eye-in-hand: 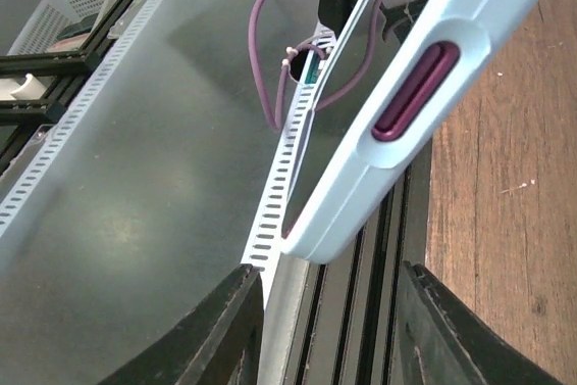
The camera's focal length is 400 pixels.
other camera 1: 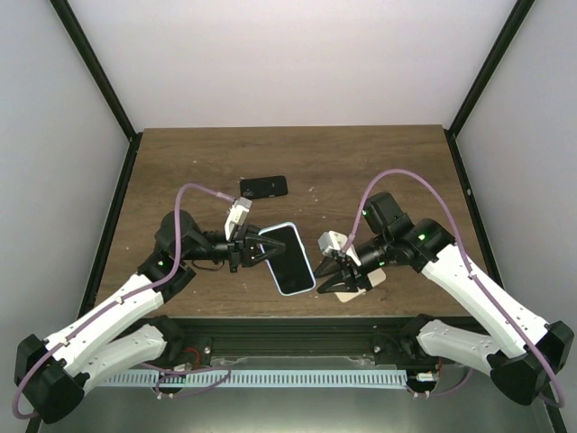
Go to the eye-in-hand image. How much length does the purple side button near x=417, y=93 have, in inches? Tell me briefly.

Taking its longest dimension, the purple side button near x=417, y=93 measures about 0.7 inches.

